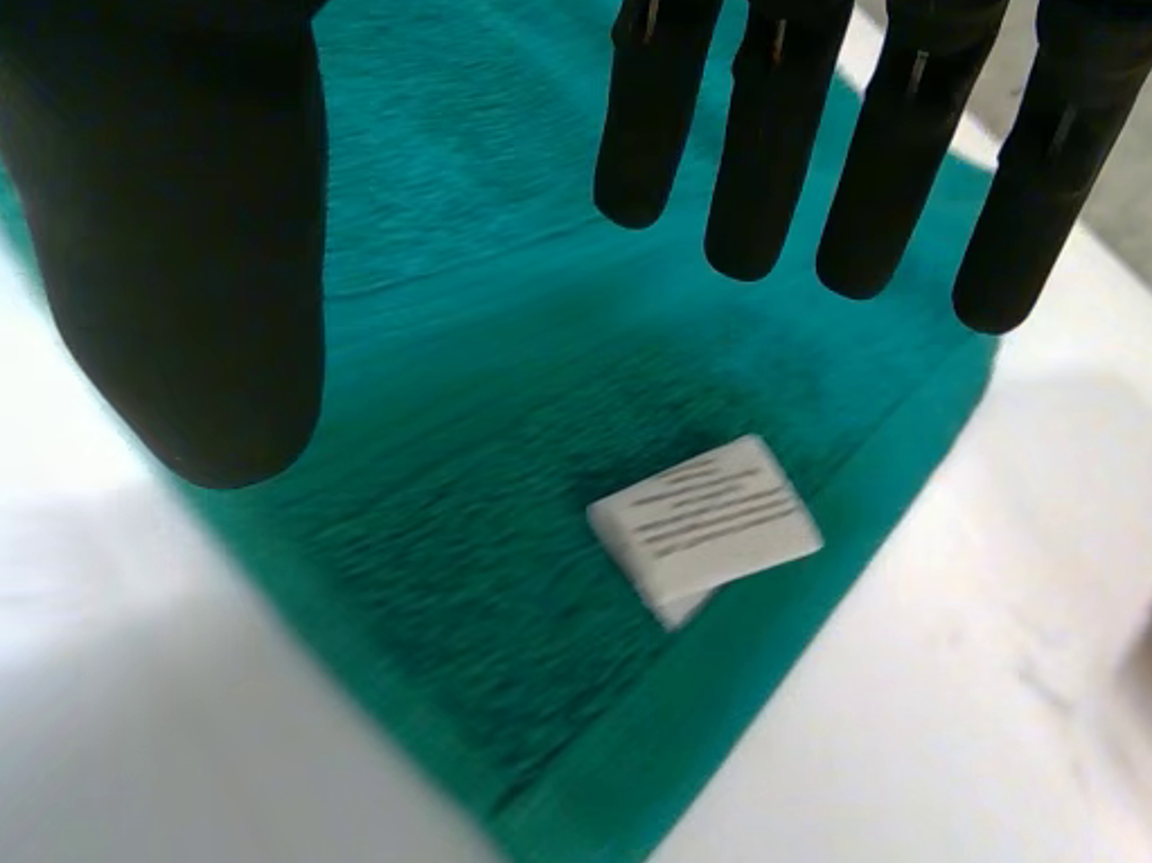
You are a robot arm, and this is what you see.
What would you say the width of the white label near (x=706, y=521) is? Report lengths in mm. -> 25 millimeters
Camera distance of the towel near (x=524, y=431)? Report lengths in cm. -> 16.2 centimeters
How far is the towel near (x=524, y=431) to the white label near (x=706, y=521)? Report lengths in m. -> 0.038 meters
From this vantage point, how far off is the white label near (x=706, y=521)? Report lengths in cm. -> 16.9 centimeters
